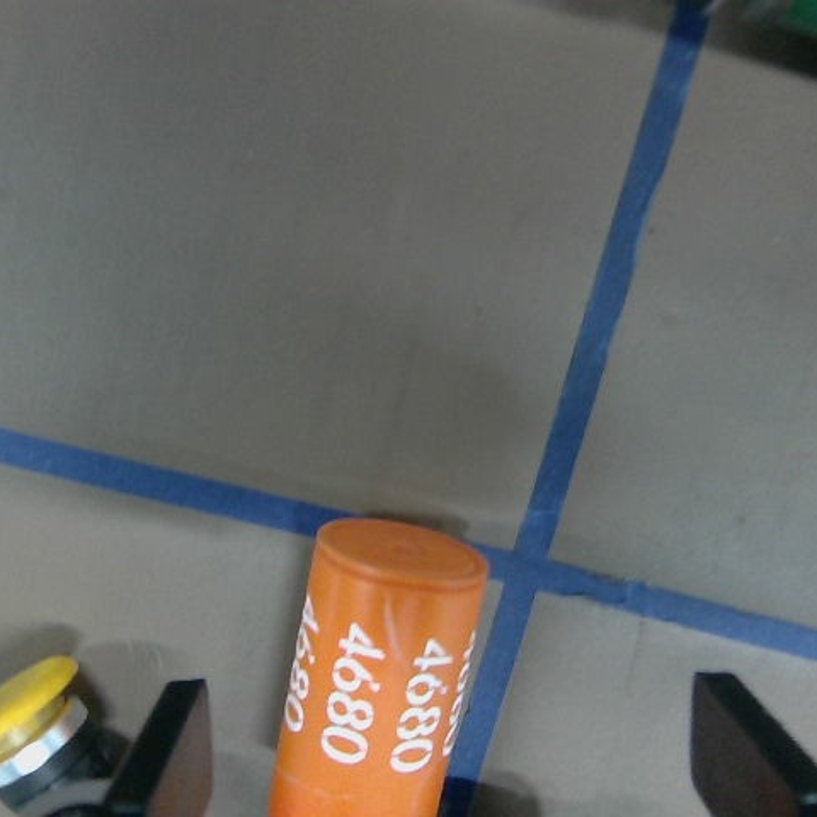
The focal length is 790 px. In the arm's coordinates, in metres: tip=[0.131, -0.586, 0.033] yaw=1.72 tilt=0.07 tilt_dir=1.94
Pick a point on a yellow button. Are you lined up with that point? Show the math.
Yellow button: pixel (21, 705)
Where the gripper would land: (431, 652)
Offset right in the image: about -0.101 m
Offset up in the image: about -0.017 m
Image right, in the arm's axes = (cos(yaw), sin(yaw)) = (cos(1.72), sin(1.72)) = (-0.149, 0.989)
Image up, in the arm's axes = (-sin(yaw), cos(yaw)) = (-0.989, -0.149)
Move = offset right * image right + offset up * image up = -0.101 * (-0.149, 0.989) + (-0.017) * (-0.989, -0.149) = (0.032, -0.097) m
New position = tip + move = (0.131, -0.586) + (0.032, -0.097) = (0.163, -0.683) m
Length of the move = sqrt(0.032^2 + (-0.097)^2) = 0.102 m
Lined up (within 0.02 m)? 0.102 >= 0.02, so no
